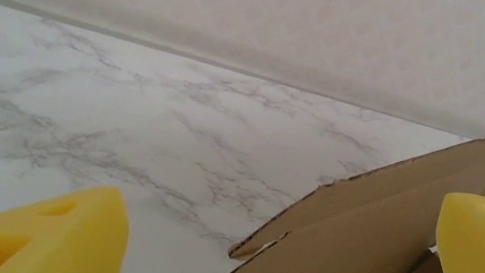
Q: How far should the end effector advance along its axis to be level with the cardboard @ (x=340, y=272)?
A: Roughly 137mm
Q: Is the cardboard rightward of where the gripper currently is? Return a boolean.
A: True
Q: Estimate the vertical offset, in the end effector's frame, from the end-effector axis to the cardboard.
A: Down 204mm
